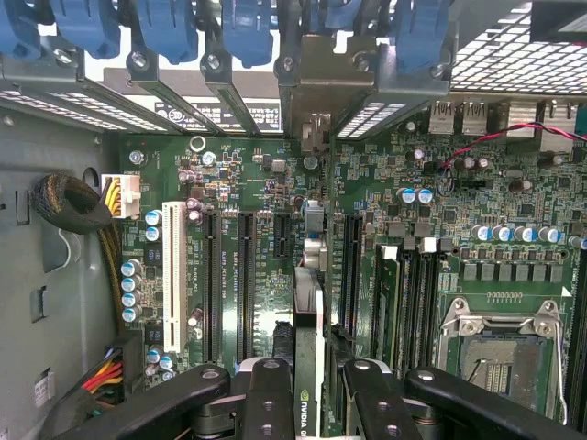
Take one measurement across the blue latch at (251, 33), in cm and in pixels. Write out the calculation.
Physical size ≈ 1.1 cm
Opposite edges: (223, 34), (271, 33)
Size in the image = √((271 − 223)² + (34 − 33)²) = 48 px
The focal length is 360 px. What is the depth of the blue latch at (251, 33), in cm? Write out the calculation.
Depth = focal length × physical size / size in the image = 360 × 1.1 / 48 = 8.3 cm
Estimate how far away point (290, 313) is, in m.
0.217
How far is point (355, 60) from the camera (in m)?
0.095
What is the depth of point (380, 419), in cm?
7.8
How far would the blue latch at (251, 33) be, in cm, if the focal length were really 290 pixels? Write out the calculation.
Depth = focal length × physical size / size in the image = 290 × 1.1 / 48 = 6.6 cm
